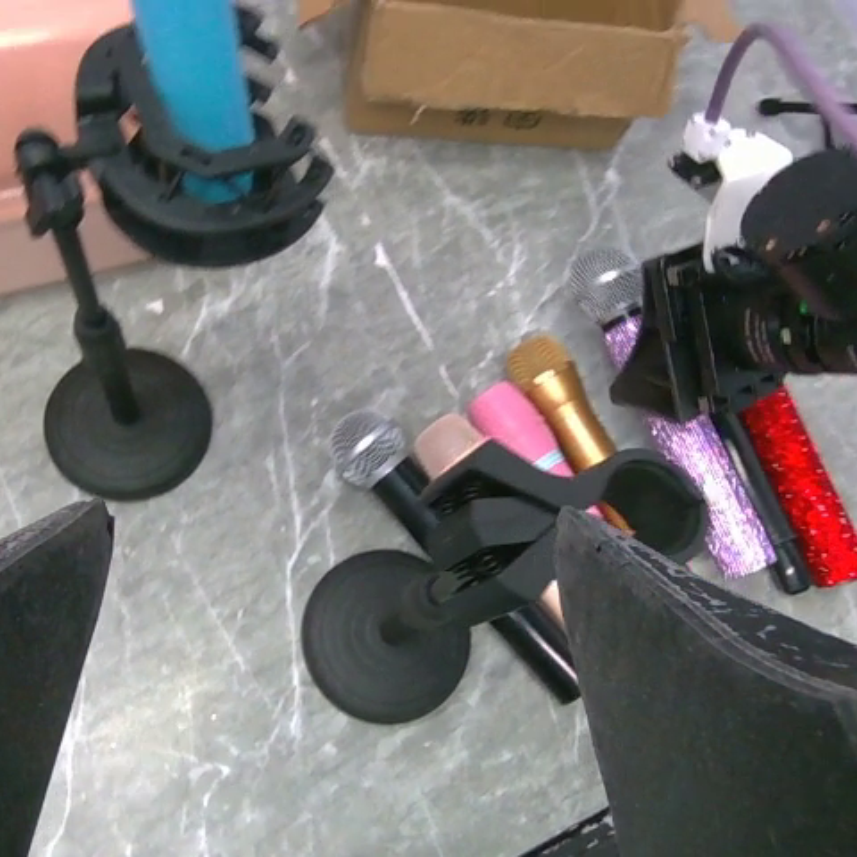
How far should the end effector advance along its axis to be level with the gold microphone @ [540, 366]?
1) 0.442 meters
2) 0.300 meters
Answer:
2
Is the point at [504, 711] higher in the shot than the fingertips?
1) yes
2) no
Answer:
2
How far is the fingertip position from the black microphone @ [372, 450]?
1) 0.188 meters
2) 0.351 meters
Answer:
2
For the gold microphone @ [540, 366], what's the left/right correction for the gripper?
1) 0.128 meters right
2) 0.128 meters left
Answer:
1
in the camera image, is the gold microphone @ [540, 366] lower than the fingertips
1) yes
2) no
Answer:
2
